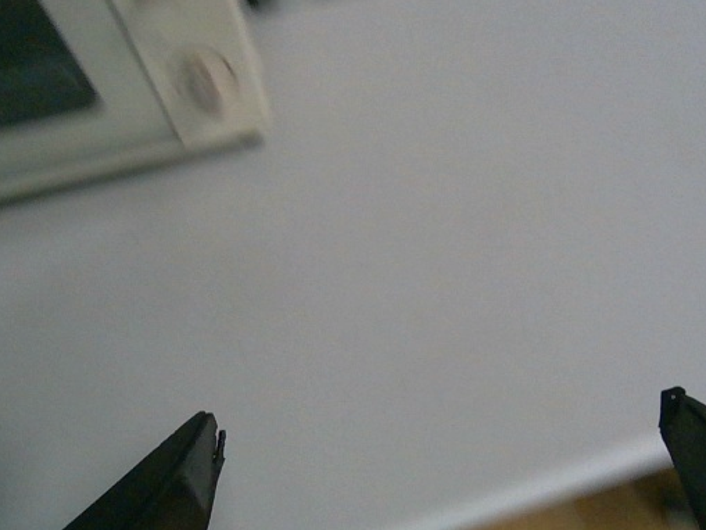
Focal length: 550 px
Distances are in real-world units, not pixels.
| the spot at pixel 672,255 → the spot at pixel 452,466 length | 0.20 metres |
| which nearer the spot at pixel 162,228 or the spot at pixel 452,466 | the spot at pixel 452,466 |
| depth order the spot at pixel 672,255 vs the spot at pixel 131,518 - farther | the spot at pixel 672,255 |
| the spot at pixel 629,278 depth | 0.34 metres |
